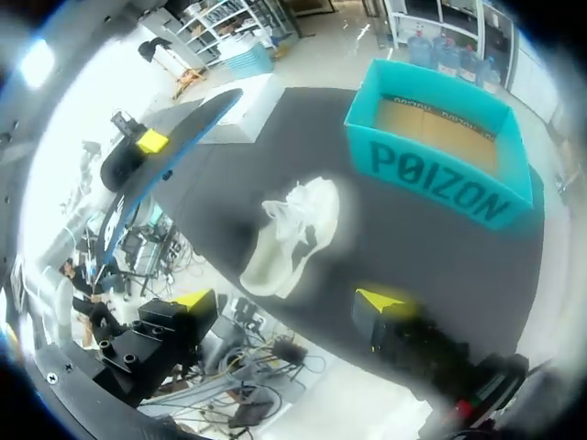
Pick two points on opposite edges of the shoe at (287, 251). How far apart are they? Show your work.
Physical span ≈ 24.3 cm
Edge pixels: (275, 294), (309, 182)
Span in the image = √((309 − 275)² + (294 − 182)²) = 117 px
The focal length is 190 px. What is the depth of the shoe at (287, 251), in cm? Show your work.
Depth = focal length × physical span / span in the image = 190 × 24.3 / 117 = 39.5 cm
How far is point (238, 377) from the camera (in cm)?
81.6
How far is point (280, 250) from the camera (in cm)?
35.5
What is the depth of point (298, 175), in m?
0.497
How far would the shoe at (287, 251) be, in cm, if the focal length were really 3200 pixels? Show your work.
Depth = focal length × physical span / span in the image = 3200 × 24.3 / 117 = 664.6 cm
